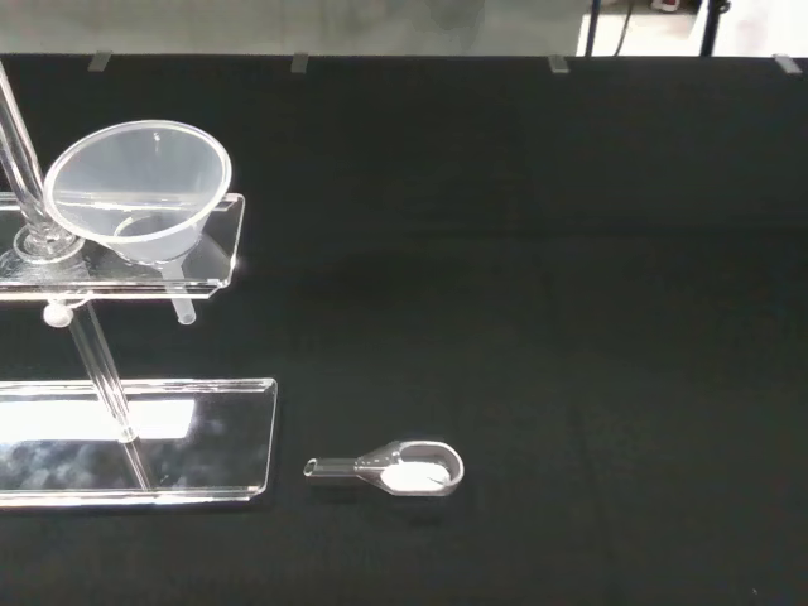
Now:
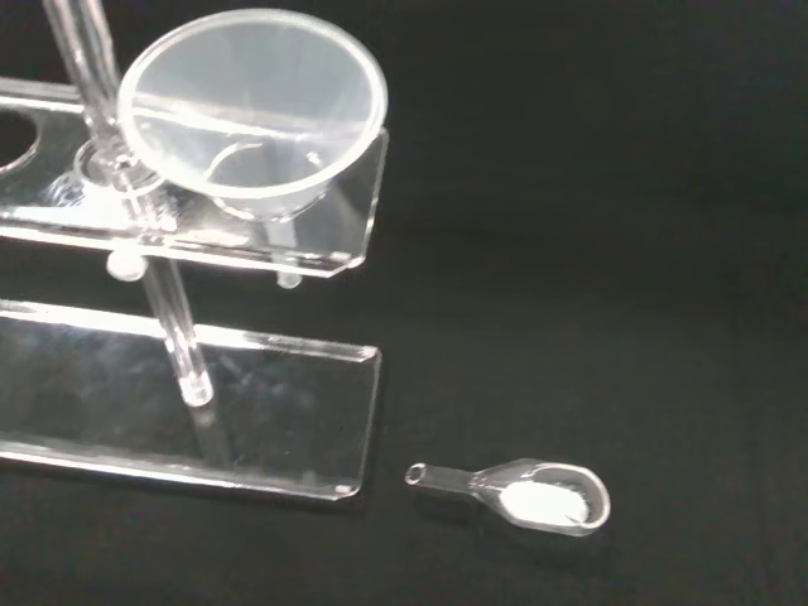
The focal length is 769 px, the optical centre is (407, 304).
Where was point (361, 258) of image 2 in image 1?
[228, 280]
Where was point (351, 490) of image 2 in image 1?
[260, 488]
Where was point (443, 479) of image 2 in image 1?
[332, 467]
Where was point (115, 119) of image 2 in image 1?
[42, 209]
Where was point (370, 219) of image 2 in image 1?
[235, 256]
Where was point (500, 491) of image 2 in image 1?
[381, 470]
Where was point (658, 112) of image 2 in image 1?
[490, 175]
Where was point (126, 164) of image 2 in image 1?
[52, 240]
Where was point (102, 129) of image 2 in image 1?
[34, 218]
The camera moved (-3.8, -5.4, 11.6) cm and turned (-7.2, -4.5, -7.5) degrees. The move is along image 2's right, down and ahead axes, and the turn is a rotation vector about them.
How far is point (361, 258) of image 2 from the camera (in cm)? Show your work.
Same point in image 1: (228, 280)
Lens distortion: small
With the camera's turn undone = (228, 280) rotated by (7.2, 4.5, 7.5) degrees = (300, 164)
Disparity in y = 164 - 258 = -94 px
Pixels from centre = 164 - 304 = -140 px
Depth = (focal length * move down - pixels from centre * move ahead) / disparity = (769 * (-5.4) - (-140) * 11.6) / (-94) = (-4152.6 - (-1624)) / (-94) = -2528.6 / (-94) = 26.9 cm
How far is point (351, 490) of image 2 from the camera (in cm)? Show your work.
Same point in image 1: (260, 488)
Lens distortion: small
With the camera's turn undone = (260, 488) rotated by (7.2, 4.5, 7.5) degrees = (308, 371)
Disparity in y = 371 - 490 = -119 px
Pixels from centre = 371 - 304 = 67 px
Depth = (focal length * move down - pixels from centre * move ahead) / disparity = (769 * (-5.4) - 67 * 11.6) / (-119) = (-4152.6 - 777.2) / (-119) = -4929.8 / (-119) = 41.4 cm
